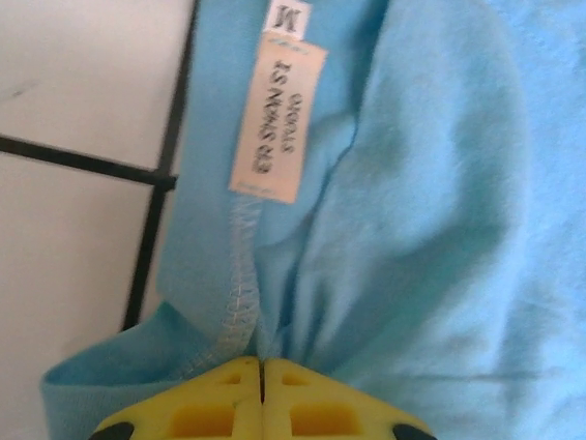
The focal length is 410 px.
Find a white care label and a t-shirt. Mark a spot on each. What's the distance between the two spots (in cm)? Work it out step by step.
White care label: at (281, 115), depth ≈ 10.3 cm
T-shirt: at (420, 186), depth ≈ 10.9 cm
Gap across the image ≈ 4.1 cm
Depth gap = 10.9 - 10.3 = 0.6 cm
Straight-line distance = sqrt(gap across the image^2 + depth gap^2) = sqrt(4.1^2 + 0.6^2) = 4.1 cm
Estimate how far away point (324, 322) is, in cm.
10.4
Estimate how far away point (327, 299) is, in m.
0.104
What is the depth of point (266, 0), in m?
0.103
